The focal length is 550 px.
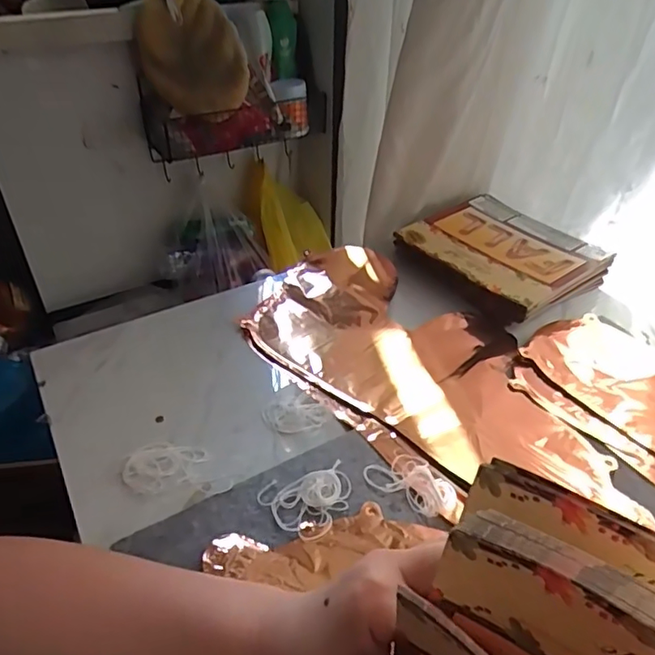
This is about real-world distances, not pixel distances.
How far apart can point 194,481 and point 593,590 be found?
0.312 metres

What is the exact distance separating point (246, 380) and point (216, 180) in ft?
2.232

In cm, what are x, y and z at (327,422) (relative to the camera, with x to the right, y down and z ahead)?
(0.0, 8.4, 48.9)

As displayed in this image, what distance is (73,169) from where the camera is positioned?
40.21 inches

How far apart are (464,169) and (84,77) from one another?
2.170ft

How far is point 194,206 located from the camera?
3.739 ft

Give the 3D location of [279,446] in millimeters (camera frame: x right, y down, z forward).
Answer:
(-41, 101, 470)

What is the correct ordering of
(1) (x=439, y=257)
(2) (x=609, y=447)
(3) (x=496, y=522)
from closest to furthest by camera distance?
(3) (x=496, y=522), (2) (x=609, y=447), (1) (x=439, y=257)

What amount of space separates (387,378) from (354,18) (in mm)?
515

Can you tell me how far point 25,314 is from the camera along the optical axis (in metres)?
1.148

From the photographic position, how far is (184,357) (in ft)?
1.837

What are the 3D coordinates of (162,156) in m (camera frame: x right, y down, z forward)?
(-0.309, -0.321, 1.034)

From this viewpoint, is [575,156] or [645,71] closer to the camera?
[645,71]

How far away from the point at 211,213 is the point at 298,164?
0.715 ft

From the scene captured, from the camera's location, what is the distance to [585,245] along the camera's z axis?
0.660 meters

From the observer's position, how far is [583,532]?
0.243m

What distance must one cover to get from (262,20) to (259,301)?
626mm

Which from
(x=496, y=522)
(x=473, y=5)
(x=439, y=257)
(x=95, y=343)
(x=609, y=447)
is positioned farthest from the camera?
(x=439, y=257)

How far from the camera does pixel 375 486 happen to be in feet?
1.421

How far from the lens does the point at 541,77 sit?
65.4 cm

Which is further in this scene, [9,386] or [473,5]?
[9,386]

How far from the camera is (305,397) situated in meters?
0.515
